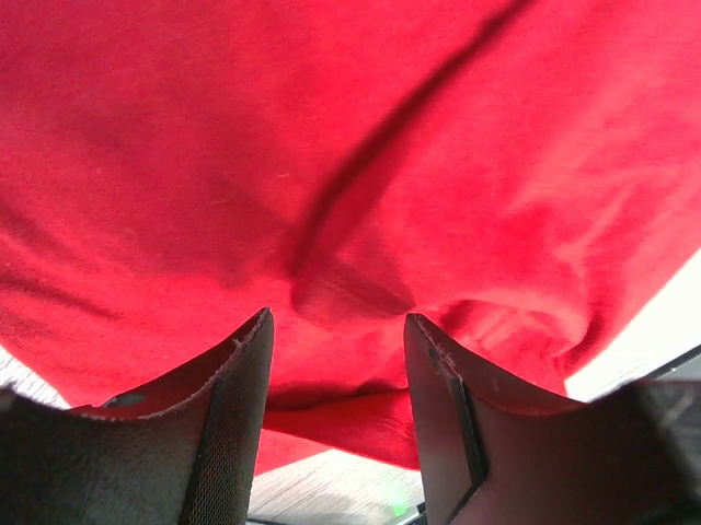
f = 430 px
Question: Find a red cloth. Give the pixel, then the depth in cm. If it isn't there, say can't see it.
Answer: (329, 141), 13.0 cm

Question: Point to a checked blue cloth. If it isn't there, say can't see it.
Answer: can't see it

